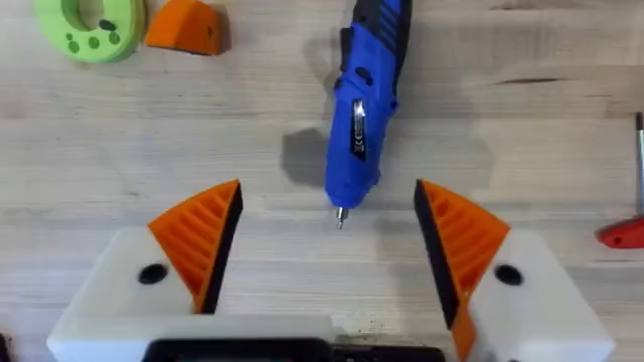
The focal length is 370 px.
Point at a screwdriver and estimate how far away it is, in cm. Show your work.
Pixel: (364, 101)
Opposite edges: (334, 109), (390, 115)
Apparent size = sqrt((390 - 334)^2 + (115 - 109)^2) = 56 px
Real size: about 4.6 cm
Distance from the camera = focal length * real size / apparent size = 370 * 4.6 / 56 = 30.4 cm
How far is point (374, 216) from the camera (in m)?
0.363
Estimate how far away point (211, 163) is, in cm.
35.7
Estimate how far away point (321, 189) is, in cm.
35.9
